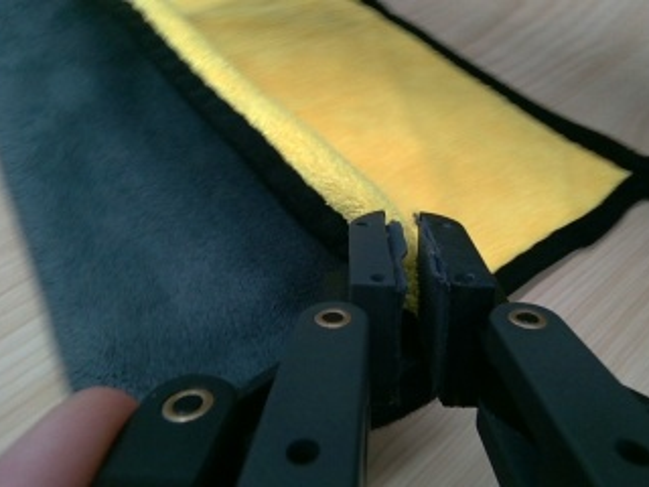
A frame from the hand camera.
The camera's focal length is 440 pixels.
(1) How much further from the lens than the point at (197,230) is the point at (59,155), in centimeters? Round it. Spell it out.
Solution: Three centimetres.
(2) Which is more close to camera, the point at (633,35) or the point at (236,274)?
Solution: The point at (236,274).
(3) Estimate the camera's range to the point at (67,238). Answer in centimeters. Round it. Spell it out.
Solution: Nineteen centimetres.
(4) Depth reading at the point at (280,240), in centimeters? Round it. Spell it out.
Solution: Eighteen centimetres.
(5) Between the point at (394,175) and the point at (59,155), how far is it, in centimeters? Round it. Spell it out.
Solution: Sixteen centimetres.
(6) Say the depth of the point at (394,175). Answer in centimeters. Round it. Spell it out.
Solution: Nineteen centimetres.
